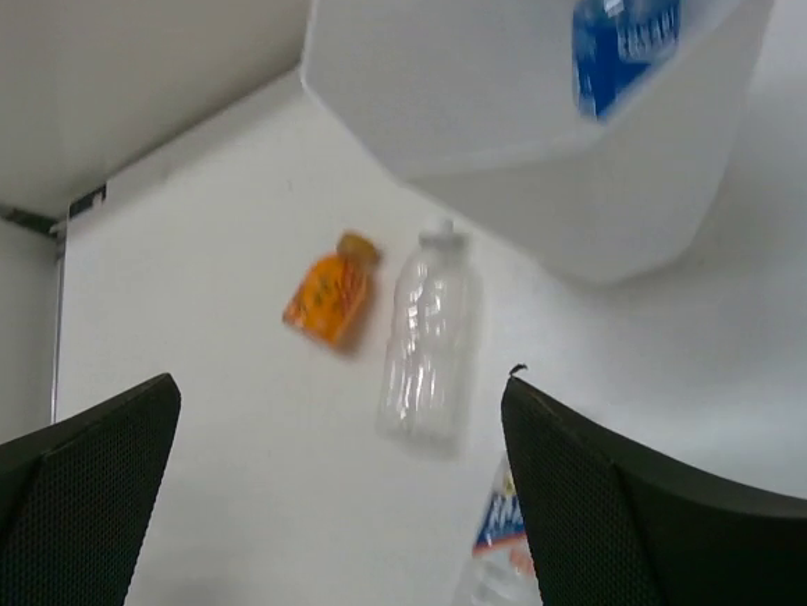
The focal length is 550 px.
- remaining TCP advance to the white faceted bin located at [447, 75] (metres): 0.29
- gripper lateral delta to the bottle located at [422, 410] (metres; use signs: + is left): -0.06
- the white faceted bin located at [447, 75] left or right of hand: right
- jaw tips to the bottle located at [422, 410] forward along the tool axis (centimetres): 19
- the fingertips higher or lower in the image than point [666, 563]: higher
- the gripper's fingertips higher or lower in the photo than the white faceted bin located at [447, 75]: lower
